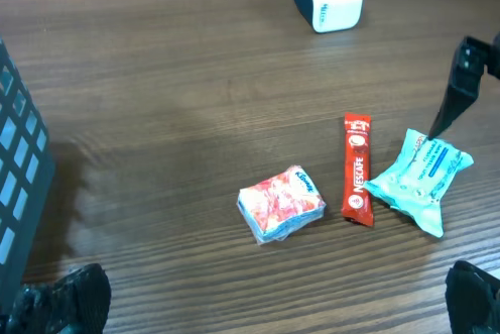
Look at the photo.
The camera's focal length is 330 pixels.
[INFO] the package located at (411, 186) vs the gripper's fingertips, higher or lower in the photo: higher
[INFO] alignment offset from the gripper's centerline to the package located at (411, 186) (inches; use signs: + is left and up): [-5.1, -3.4]
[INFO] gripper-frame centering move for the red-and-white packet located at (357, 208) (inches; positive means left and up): [-3.0, -4.2]
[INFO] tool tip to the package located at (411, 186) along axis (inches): 8.2
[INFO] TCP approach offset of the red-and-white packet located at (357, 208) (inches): 7.9
